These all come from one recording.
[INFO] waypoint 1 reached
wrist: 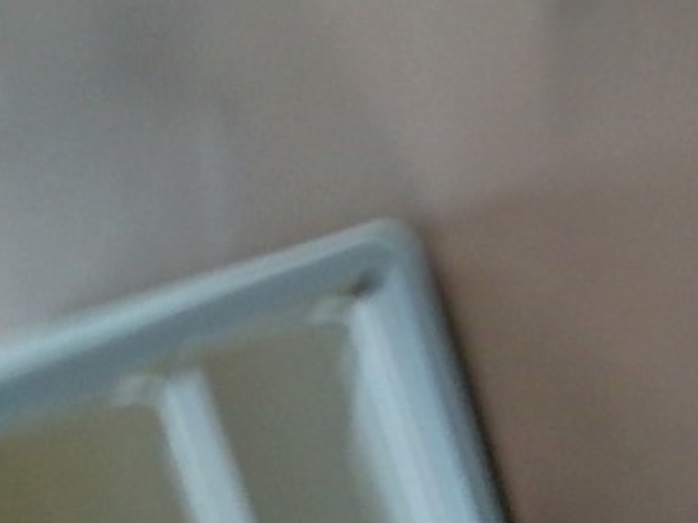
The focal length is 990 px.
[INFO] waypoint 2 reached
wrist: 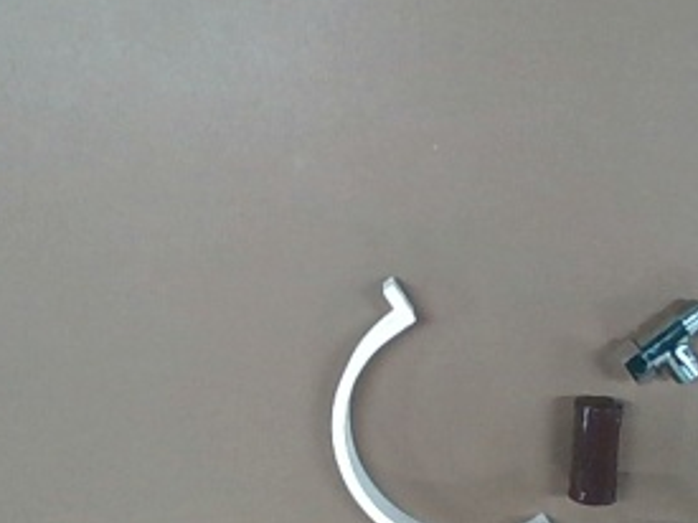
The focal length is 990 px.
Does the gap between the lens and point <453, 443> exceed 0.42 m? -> yes
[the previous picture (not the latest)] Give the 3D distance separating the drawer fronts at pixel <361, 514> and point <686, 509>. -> 0.116 m
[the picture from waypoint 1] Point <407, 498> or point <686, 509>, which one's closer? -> point <686, 509>
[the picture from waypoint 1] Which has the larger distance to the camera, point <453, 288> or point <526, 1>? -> point <453, 288>
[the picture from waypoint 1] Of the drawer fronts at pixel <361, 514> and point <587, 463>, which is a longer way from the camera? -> the drawer fronts at pixel <361, 514>
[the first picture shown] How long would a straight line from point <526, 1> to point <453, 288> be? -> 0.094 m
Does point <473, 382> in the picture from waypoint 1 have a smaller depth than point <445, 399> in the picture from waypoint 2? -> yes
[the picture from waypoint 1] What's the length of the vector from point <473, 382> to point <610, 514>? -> 0.061 m
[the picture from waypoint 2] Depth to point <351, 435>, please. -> 0.613 m
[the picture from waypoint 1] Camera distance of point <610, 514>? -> 0.286 m
